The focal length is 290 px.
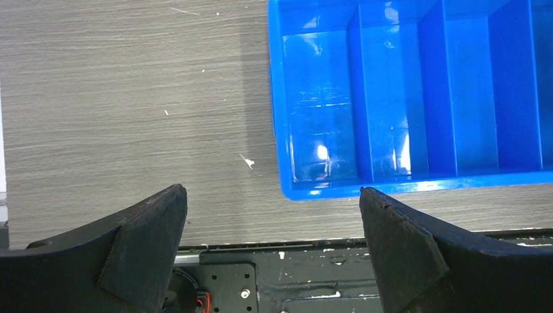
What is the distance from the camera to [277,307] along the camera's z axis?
0.354 meters

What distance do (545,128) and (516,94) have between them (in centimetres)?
7.5

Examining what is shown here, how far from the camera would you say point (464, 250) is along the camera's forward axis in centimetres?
6.9

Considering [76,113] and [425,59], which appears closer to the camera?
[425,59]

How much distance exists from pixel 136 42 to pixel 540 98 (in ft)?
1.619

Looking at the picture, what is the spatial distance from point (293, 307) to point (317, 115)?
0.236 meters

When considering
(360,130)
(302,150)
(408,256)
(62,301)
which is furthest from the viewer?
(302,150)

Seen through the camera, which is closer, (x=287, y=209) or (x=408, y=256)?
(x=408, y=256)

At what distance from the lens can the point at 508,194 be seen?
1.129 ft

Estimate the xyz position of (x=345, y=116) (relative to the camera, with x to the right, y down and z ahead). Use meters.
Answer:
(0.083, -0.048, 0.351)

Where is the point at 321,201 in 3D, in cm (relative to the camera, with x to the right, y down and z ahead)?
(5.4, 5.4, 35.5)

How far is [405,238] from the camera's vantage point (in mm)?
97

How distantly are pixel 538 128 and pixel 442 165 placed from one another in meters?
0.092

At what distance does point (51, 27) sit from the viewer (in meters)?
0.374

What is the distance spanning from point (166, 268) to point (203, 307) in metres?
0.270

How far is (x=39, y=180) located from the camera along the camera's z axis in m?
0.374

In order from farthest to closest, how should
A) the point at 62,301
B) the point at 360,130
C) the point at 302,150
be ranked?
the point at 302,150, the point at 360,130, the point at 62,301

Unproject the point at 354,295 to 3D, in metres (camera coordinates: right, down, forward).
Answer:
(0.094, 0.168, 0.351)

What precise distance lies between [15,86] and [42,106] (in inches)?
1.78

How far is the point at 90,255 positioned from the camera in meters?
0.073

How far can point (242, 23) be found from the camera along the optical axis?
14.23 inches

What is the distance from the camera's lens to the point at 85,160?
0.371m

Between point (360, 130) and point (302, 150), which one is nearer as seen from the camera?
point (360, 130)
